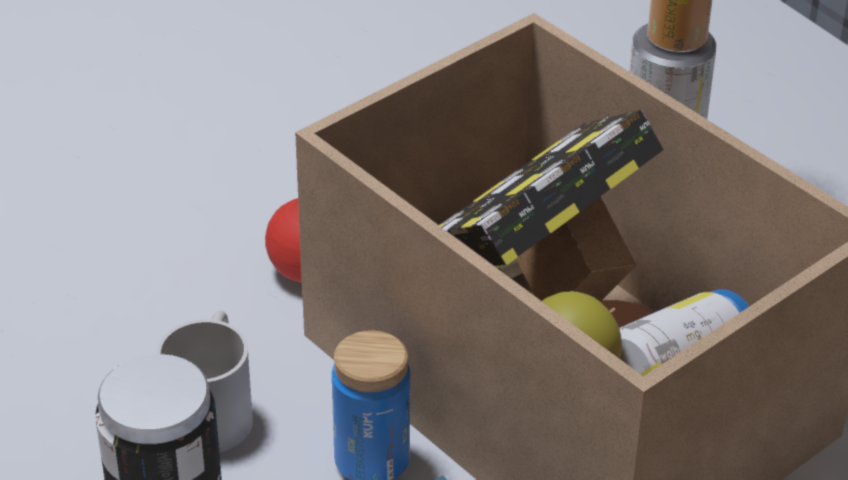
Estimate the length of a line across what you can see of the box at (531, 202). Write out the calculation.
Real span ≈ 17.7 cm
Edges: (469, 247), (647, 121)
Apparent span = sqrt((647 - 469)^2 + (247 - 121)^2) = 218 px
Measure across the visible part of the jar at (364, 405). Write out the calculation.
Real span ≈ 5.9 cm
Edges: (332, 405), (409, 405)
Apparent span = 409 - 332 = 77 px
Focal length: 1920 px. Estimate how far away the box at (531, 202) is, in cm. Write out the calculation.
Depth = focal length * real span / apparent span = 1920 * 17.7 / 218 = 155.9 cm
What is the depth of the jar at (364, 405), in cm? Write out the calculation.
Depth = focal length * real span / apparent span = 1920 * 5.9 / 77 = 147.1 cm
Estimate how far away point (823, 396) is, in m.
1.50
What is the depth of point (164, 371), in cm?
142.6
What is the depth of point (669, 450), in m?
1.37
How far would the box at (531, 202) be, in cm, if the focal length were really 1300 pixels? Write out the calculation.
Depth = focal length * real span / apparent span = 1300 * 17.7 / 218 = 105.6 cm
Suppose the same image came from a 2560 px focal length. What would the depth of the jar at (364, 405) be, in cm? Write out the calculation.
Depth = focal length * real span / apparent span = 2560 * 5.9 / 77 = 196.2 cm
